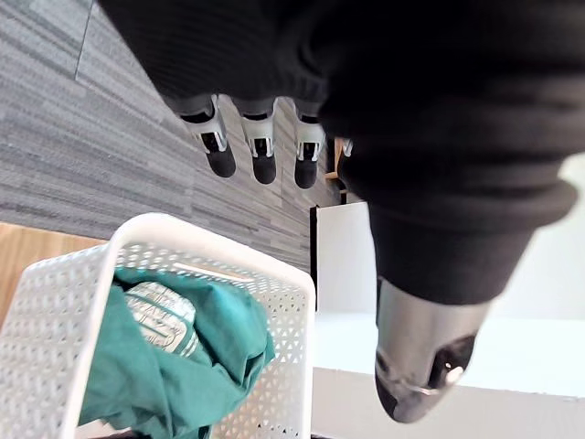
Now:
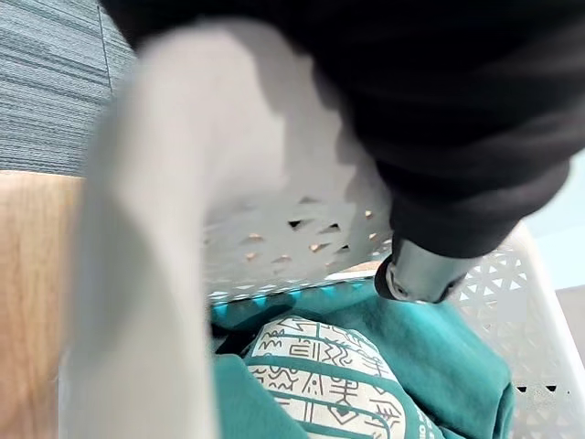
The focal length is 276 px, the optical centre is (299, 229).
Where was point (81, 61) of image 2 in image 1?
[49, 16]
